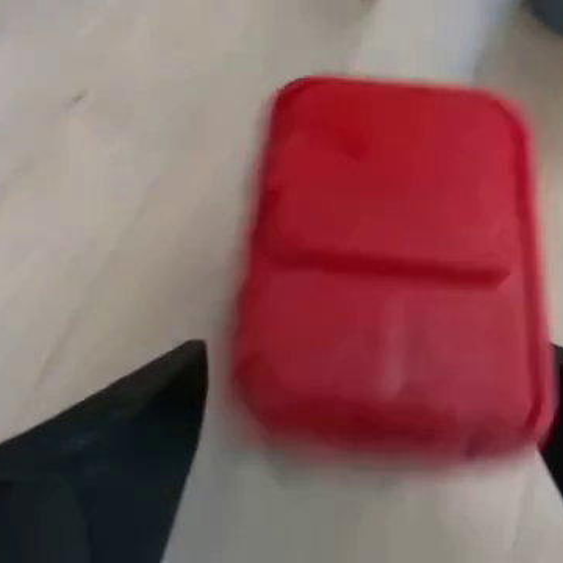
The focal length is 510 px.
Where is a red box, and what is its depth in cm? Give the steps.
Pixel: (394, 352)
Endpoints: (248, 257), (540, 282)
Apparent size = √((540 - 248)² + (282 - 257)²) = 293 px
True size ≈ 4.4 cm
Distance = focal length × true size / apparent size = 510 × 4.4 / 293 = 7.7 cm
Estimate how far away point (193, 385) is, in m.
0.097
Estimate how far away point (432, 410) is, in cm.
6.7
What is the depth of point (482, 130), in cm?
8.4
